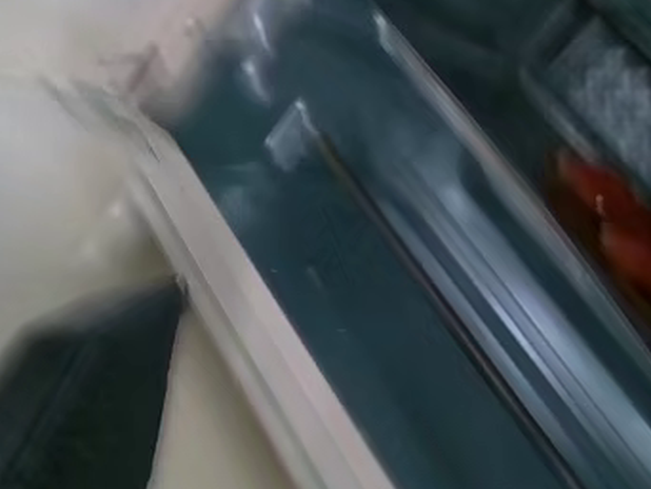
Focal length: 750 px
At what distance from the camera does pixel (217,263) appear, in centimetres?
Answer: I'd say 23.5 centimetres.
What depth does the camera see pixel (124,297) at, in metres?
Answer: 0.091 metres from the camera.
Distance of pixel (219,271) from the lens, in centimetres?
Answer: Close to 23.4 centimetres.
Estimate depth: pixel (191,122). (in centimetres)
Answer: The depth is 26.8 centimetres.
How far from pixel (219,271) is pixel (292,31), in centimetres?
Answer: Approximately 8.8 centimetres.
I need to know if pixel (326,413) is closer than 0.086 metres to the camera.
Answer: no
